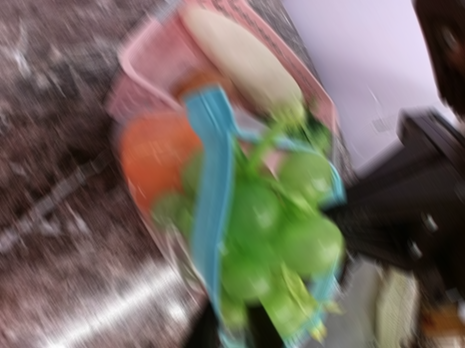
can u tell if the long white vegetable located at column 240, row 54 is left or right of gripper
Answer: Right
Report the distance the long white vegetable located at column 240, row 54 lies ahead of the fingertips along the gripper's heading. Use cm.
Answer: 23.5 centimeters
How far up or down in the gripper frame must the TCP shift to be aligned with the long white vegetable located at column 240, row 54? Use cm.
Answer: 10.6 centimeters up
